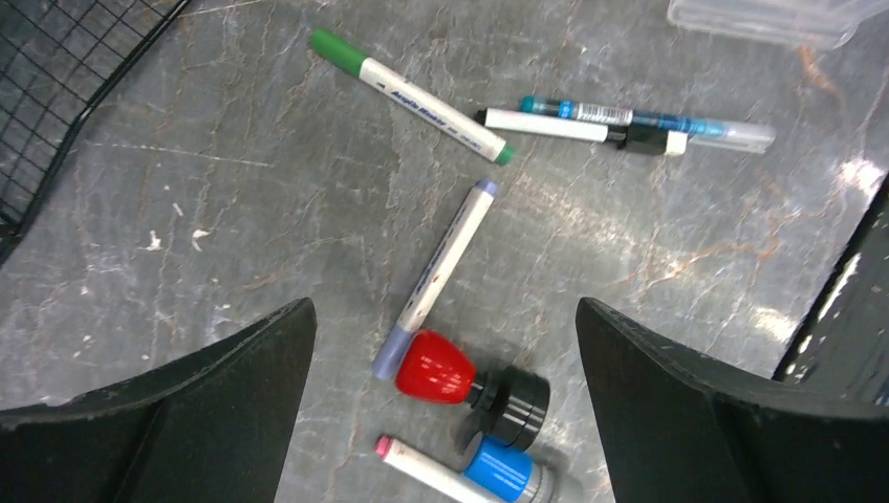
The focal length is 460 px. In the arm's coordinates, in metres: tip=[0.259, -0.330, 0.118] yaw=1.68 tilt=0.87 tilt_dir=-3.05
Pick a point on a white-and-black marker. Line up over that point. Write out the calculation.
White-and-black marker: pixel (634, 138)
Where the gripper would land: (443, 285)
Error right in the image ≈ 0.104 m
Error up in the image ≈ 0.079 m
Image right, in the arm's axes = (cos(yaw), sin(yaw)) = (cos(1.68), sin(1.68)) = (-0.109, 0.994)
Image up, in the arm's axes = (-sin(yaw), cos(yaw)) = (-0.994, -0.109)
Move = error right × image right + error up × image up = 0.104 × (-0.109, 0.994) + 0.079 × (-0.994, -0.109) = (-0.090, 0.095) m
Goal = tip + move = (0.259, -0.330) + (-0.090, 0.095) = (0.169, -0.235) m
Length of the move = √((-0.090)² + 0.095²) = 0.131 m
Lined up before the move (within 0.02 m)? 0.131 ≥ 0.02, so no
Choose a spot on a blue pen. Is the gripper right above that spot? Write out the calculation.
Blue pen: pixel (745, 136)
Where the gripper would land: (443, 285)
Error right in the image ≈ 0.170 m
Error up in the image ≈ 0.082 m
Image right, in the arm's axes = (cos(yaw), sin(yaw)) = (cos(1.68), sin(1.68)) = (-0.109, 0.994)
Image up, in the arm's axes = (-sin(yaw), cos(yaw)) = (-0.994, -0.109)
Move = error right × image right + error up × image up = 0.170 × (-0.109, 0.994) + 0.082 × (-0.994, -0.109) = (-0.100, 0.160) m
Goal = tip + move = (0.259, -0.330) + (-0.100, 0.160) = (0.159, -0.170) m
Length of the move = √((-0.100)² + 0.160²) = 0.189 m
Lined up (within 0.02 m)? 0.189 ≥ 0.02, so no
